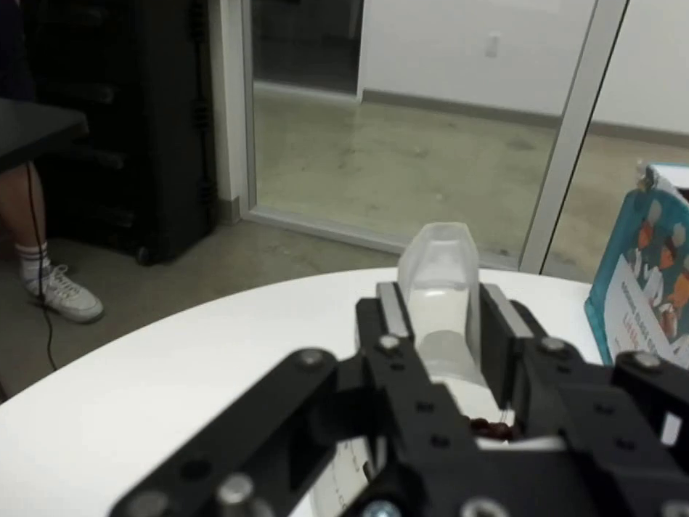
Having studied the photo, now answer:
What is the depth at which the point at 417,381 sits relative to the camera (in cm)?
10.7

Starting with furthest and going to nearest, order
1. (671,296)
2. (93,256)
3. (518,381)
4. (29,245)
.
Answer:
(93,256) → (29,245) → (671,296) → (518,381)

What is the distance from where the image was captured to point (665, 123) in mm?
2567

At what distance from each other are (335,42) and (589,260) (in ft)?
4.705

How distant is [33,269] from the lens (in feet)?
5.210

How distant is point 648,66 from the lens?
2.462 metres

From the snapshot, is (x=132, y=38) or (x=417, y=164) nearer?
(x=132, y=38)

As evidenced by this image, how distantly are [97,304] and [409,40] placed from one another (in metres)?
1.567

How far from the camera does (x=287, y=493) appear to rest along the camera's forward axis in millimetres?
105

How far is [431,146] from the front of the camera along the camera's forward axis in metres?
2.233

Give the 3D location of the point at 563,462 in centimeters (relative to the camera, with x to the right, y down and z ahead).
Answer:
(3.8, 3.6, 9.4)

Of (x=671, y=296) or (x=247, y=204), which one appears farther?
(x=247, y=204)

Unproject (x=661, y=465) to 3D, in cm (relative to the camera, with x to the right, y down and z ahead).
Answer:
(5.0, 3.2, 8.4)

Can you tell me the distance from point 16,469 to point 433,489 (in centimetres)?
38.9

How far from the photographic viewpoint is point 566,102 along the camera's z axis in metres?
1.590

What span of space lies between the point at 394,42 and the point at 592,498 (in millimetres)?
2365

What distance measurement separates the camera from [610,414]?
9.7cm

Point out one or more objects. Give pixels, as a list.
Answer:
- clear measuring cup (443, 277)
